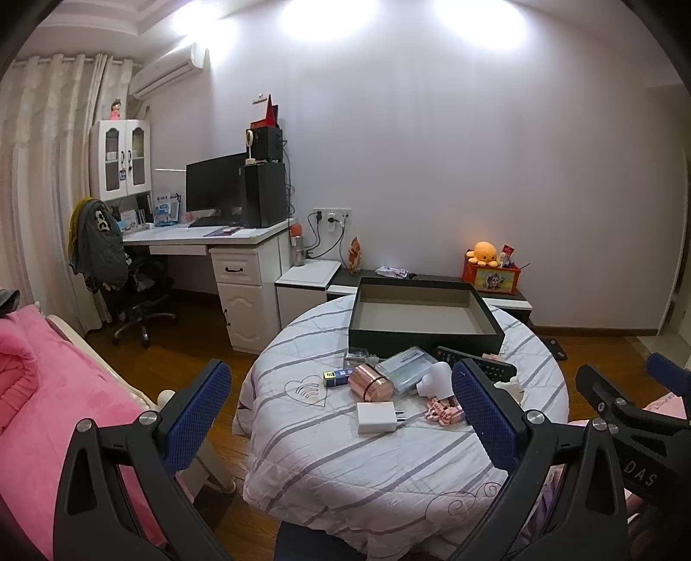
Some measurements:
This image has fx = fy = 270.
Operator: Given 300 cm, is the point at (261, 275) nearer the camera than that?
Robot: yes
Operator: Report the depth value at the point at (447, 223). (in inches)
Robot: 60 in
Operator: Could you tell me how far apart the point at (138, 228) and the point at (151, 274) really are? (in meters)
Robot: 0.59 m
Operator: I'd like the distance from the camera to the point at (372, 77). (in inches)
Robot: 50 in
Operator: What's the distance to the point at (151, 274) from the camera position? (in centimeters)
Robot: 157 cm
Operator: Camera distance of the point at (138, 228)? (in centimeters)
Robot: 177 cm
